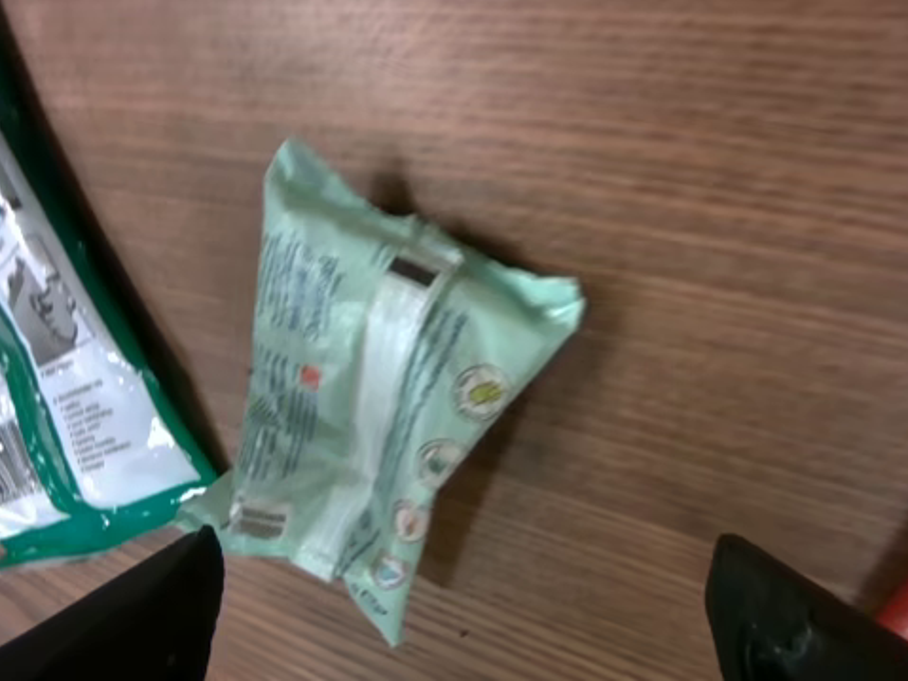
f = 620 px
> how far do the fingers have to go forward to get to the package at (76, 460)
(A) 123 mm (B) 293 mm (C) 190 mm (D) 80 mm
A
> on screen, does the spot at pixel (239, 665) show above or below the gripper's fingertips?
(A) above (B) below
B
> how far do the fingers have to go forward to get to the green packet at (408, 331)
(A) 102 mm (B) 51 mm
B
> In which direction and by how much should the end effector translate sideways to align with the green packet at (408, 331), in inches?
0.5 in left
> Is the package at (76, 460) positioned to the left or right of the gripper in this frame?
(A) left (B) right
A
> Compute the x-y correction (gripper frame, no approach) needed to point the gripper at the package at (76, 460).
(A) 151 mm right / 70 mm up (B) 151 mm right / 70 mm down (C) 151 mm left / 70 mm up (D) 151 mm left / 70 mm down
D
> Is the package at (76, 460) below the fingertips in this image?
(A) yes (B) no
B
